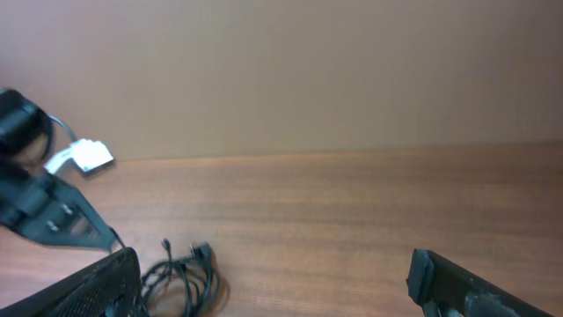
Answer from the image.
Looking at the image, is the white connector at (89, 153) situated on the gripper's left or right? Answer in a sentence.
From the hand's current position, the white connector at (89, 153) is to the left.
How far forward until the jaws are level with the white connector at (89, 153)? Answer in a sentence.
Depth-wise, along the approach, the white connector at (89, 153) lies in front of the fingers by 25.6cm.
